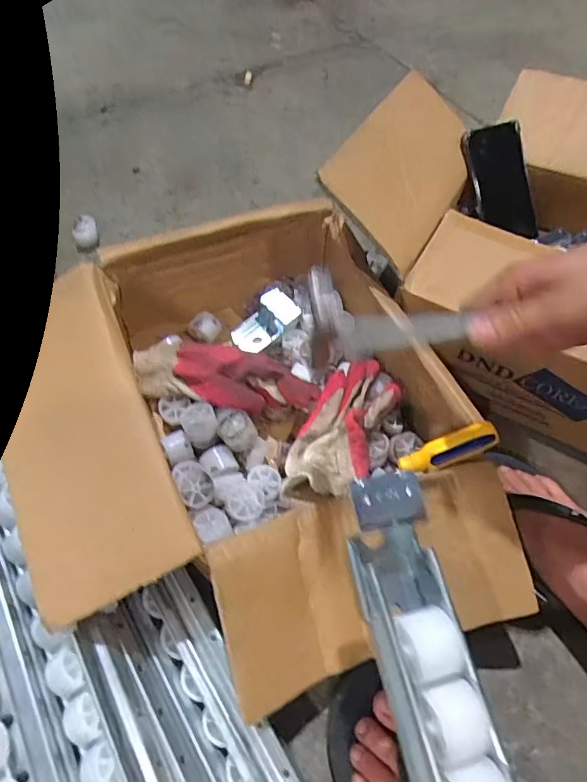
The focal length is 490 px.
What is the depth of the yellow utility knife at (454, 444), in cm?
42.4
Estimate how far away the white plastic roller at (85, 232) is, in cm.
71.6
